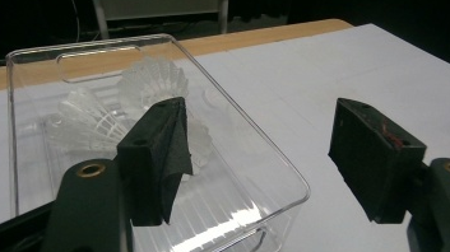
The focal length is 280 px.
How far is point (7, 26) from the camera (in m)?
1.179
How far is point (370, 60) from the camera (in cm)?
52.3
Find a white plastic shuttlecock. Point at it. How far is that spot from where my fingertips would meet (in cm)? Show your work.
Where the fingertips would meet: pixel (258, 124), depth ~ 10.8 cm
White plastic shuttlecock: pixel (83, 127), depth ~ 23.8 cm
Forward = object depth - fingertip depth = 23.8 - 10.8 = 13.0 cm
Right of the fingertips ~ -14.6 cm
Down from the fingertips ~ -0.3 cm
Total distance = sqrt(forward**2 + right**2 + down**2) = sqrt(13.0**2 + (-14.6)**2 + (-0.3)**2) = 19.6 cm
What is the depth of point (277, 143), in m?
0.324
